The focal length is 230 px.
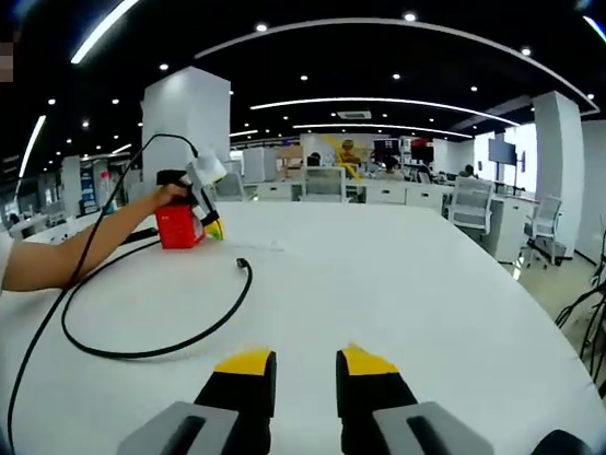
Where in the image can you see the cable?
(156, 353)

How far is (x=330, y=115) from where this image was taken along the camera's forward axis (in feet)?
17.682

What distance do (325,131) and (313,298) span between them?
18.834 feet

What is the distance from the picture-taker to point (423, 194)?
2081mm

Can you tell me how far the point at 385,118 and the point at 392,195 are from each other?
13.502ft

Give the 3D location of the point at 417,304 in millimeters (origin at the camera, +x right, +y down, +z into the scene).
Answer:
(147, 98, 260)

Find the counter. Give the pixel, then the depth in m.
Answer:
[410, 300], 0.271 m

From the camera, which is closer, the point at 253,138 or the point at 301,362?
the point at 301,362

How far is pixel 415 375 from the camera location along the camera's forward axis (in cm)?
15.3

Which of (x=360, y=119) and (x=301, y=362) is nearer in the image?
(x=301, y=362)

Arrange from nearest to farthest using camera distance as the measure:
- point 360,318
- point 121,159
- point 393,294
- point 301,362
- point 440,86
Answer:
point 301,362, point 360,318, point 393,294, point 440,86, point 121,159

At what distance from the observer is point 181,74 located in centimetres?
240.4

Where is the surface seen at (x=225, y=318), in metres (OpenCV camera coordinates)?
(-0.087, 0.102, 0.236)

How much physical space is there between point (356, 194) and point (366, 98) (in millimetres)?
3483

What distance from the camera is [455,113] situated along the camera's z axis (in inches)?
172.07

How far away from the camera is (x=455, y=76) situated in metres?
2.806

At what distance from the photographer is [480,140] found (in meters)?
4.361

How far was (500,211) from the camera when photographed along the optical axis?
1.800m

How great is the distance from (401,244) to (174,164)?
122.55 inches
